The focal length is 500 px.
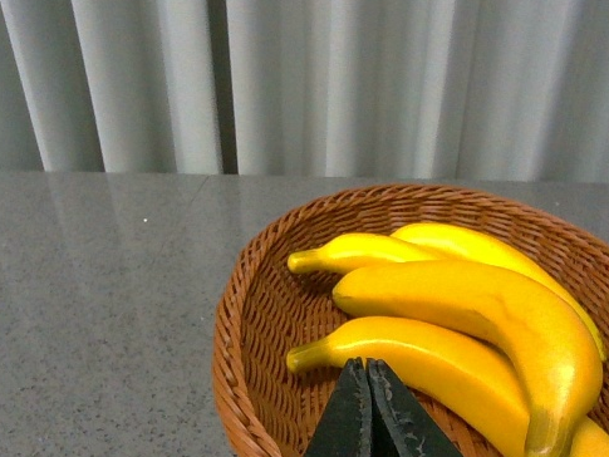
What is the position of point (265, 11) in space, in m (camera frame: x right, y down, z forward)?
(-0.043, -0.241, 0.571)

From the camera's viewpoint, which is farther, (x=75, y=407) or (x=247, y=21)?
(x=247, y=21)

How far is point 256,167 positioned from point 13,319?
355 mm

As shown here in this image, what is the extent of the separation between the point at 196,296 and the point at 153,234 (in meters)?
0.125

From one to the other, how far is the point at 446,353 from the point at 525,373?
53mm

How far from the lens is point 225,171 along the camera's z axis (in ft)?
2.171

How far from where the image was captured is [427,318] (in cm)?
30.2

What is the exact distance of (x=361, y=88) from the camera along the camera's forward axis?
0.606m

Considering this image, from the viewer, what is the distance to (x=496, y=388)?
247mm

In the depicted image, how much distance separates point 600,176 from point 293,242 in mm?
485

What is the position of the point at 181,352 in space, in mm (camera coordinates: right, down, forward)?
(-84, 85, 339)

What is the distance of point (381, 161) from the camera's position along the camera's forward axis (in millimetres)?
671

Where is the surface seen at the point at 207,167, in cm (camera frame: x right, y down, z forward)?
(-12.5, -7.8, 65.3)

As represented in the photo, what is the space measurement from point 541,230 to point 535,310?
155 millimetres

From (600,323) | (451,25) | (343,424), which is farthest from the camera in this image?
(451,25)

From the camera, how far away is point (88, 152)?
67.3 cm

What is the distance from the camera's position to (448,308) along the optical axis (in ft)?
0.934

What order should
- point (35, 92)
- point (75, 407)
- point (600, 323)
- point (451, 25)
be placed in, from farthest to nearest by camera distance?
point (35, 92) → point (451, 25) → point (600, 323) → point (75, 407)

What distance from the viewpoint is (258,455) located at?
0.185 metres

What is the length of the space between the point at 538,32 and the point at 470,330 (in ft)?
1.437

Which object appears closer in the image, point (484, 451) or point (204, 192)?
point (484, 451)

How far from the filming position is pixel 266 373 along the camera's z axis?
0.272 m
